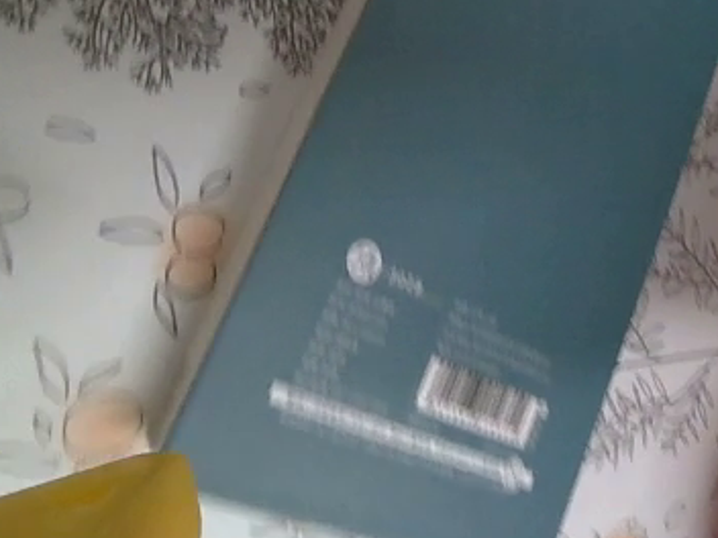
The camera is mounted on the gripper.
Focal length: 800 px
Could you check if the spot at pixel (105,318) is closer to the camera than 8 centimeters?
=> no
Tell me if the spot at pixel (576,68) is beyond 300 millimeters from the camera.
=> no
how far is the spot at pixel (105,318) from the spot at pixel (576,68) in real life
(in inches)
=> Approximately 4.2 inches.
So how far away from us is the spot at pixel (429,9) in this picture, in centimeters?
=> Looks like 15.1 centimeters.
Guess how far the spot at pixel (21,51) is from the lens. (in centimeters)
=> 13.6 centimeters or so.
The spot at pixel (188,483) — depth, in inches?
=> Roughly 3.9 inches from the viewpoint.
